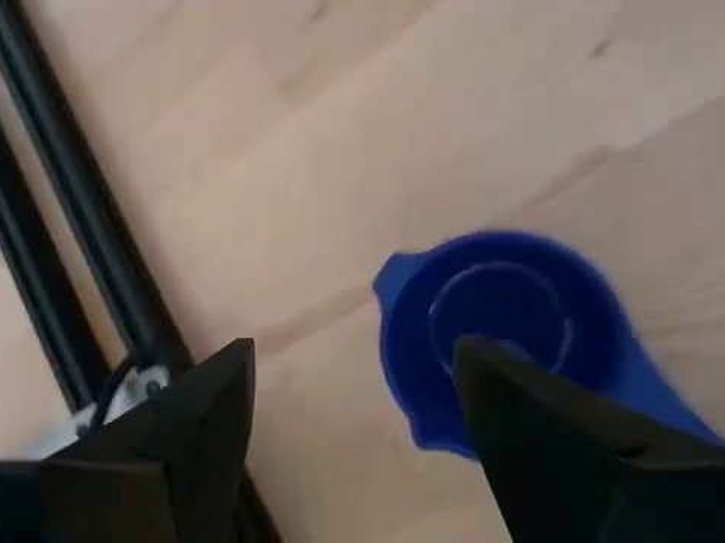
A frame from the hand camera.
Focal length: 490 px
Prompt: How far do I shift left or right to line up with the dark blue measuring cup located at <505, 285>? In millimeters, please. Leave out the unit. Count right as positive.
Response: 53

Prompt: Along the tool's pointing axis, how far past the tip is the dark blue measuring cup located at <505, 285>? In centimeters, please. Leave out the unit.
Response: 5.1

